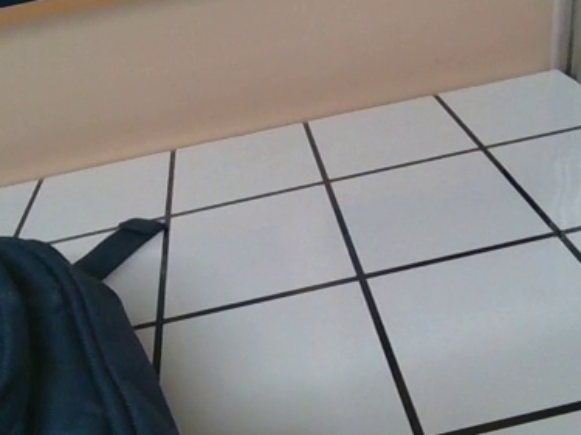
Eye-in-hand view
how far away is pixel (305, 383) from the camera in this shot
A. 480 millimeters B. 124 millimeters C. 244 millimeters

C

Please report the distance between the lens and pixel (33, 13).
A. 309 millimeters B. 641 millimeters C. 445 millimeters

C

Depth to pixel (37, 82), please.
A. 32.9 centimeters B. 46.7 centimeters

B

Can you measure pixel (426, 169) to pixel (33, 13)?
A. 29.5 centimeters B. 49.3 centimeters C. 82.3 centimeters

A

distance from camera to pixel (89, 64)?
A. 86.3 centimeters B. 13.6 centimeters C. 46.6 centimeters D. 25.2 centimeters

C

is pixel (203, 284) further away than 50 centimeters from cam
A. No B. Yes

A

